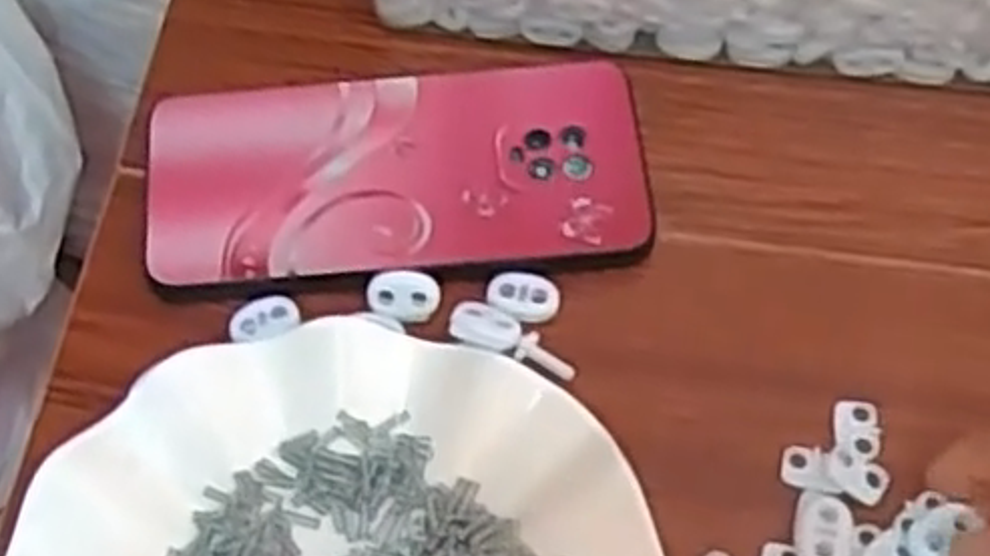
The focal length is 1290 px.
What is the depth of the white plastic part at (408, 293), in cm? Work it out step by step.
Edge pixels: (366, 297), (440, 297)
Actual span across the view: about 2.4 cm
Span in pixels = 440 - 366 = 74 px
Depth = focal length * actual span / span in pixels = 1290 * 2.4 / 74 = 41.8 cm
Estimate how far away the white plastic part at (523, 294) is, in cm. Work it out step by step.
Edge pixels: (487, 286), (560, 307)
Actual span across the view: about 2.4 cm
Span in pixels = sqrt((560 - 487)^2 + (307 - 286)^2) = 76 px
Depth = focal length * actual span / span in pixels = 1290 * 2.4 / 76 = 40.7 cm
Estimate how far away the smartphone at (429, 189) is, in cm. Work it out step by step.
Edge pixels: (146, 196), (643, 156)
Actual span across the view: about 16.6 cm
Span in pixels = sqrt((643 - 146)^2 + (196 - 156)^2) = 499 px
Depth = focal length * actual span / span in pixels = 1290 * 16.6 / 499 = 42.9 cm
